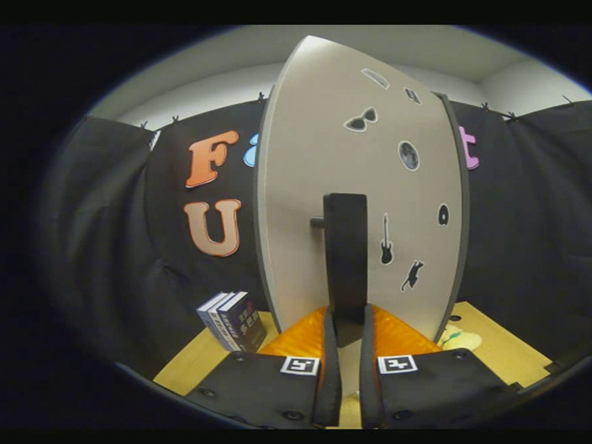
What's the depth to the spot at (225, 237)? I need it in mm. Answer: It's roughly 796 millimeters from the lens.
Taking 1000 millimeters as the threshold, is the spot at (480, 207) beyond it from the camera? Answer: no
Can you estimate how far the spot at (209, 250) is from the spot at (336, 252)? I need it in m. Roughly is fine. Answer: My estimate is 0.80 meters.
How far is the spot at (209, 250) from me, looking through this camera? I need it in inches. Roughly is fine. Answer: 32 inches, roughly.
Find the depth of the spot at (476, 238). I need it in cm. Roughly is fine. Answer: That's 59 centimeters.
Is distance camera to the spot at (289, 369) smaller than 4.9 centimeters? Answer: no
